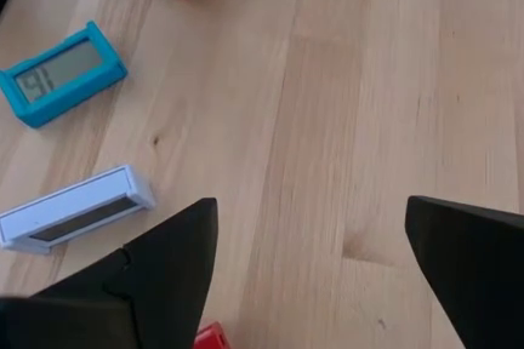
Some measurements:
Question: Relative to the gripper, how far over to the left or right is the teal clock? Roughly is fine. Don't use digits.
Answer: left: five inches

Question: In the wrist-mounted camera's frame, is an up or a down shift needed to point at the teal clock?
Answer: up

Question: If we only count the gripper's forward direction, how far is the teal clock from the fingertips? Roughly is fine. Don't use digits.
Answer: five inches

